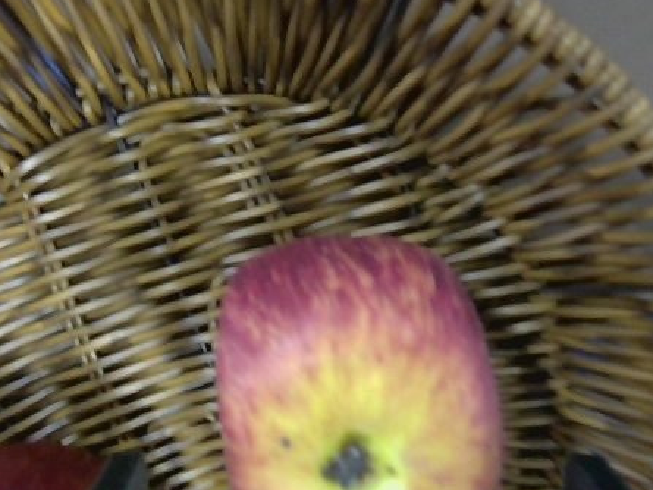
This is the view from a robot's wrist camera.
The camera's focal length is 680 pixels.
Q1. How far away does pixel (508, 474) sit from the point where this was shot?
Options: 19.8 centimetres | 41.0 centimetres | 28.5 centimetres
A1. 19.8 centimetres

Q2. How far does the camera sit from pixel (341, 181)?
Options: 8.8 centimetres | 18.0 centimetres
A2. 18.0 centimetres

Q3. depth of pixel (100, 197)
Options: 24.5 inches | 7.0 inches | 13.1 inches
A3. 7.0 inches

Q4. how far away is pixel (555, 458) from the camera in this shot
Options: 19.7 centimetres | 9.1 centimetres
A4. 19.7 centimetres

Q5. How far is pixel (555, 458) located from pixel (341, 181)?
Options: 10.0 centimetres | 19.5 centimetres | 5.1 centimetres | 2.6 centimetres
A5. 10.0 centimetres

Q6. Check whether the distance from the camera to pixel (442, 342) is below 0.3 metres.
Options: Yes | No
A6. Yes

